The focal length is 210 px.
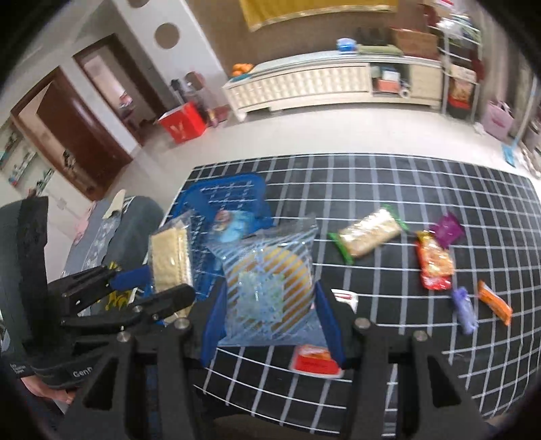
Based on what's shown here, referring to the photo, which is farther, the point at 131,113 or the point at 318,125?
the point at 131,113

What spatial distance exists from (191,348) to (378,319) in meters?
0.298

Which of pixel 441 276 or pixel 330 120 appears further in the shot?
pixel 330 120

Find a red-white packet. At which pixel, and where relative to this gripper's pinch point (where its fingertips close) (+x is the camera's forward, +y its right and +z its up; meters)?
(316, 360), offset (0.127, 0.065, -0.155)

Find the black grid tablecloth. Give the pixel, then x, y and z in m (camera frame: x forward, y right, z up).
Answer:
[388,189], at (0.378, 0.246, 0.085)

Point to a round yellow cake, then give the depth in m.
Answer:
(268, 288), 0.107 m

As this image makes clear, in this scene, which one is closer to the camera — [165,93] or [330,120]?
[330,120]

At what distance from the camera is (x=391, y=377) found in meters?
0.211

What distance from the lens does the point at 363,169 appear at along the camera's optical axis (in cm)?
42.4

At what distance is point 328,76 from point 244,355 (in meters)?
1.617

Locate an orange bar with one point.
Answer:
[495,303]

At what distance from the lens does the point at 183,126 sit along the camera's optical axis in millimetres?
1701

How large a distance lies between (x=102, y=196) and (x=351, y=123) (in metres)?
3.129

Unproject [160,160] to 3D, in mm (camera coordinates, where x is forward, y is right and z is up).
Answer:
(1900, -1187, 749)

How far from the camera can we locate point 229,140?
61.25 inches

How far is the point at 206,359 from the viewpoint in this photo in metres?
0.065

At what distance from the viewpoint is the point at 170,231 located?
0.154 m

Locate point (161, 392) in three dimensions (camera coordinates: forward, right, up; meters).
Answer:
(0.040, -0.033, -0.048)

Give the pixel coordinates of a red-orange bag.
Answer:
(434, 264)

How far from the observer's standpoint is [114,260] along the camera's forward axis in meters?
0.618

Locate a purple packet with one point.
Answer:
(448, 230)

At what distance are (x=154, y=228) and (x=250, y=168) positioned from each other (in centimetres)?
52.9

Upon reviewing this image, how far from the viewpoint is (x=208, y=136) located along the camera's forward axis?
1.737 metres
